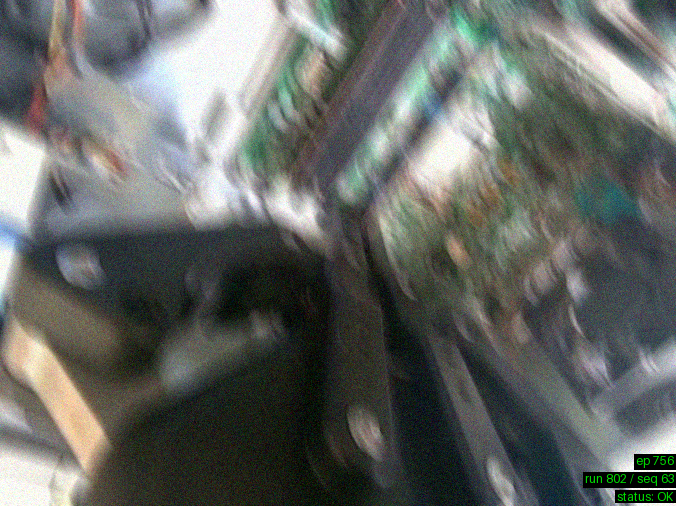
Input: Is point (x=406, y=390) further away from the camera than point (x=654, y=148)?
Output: no
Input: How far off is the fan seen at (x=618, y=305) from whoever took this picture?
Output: 22.8 cm
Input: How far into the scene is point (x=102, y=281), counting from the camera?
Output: 7.0 cm
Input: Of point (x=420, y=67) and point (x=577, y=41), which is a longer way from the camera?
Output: point (x=420, y=67)
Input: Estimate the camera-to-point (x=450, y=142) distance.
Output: 27.8 cm
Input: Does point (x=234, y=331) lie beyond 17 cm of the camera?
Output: no
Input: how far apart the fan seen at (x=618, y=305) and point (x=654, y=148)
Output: 10.7 cm
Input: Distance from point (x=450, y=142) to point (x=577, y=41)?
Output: 9.6 cm
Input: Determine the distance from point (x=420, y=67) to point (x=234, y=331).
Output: 22.3 cm
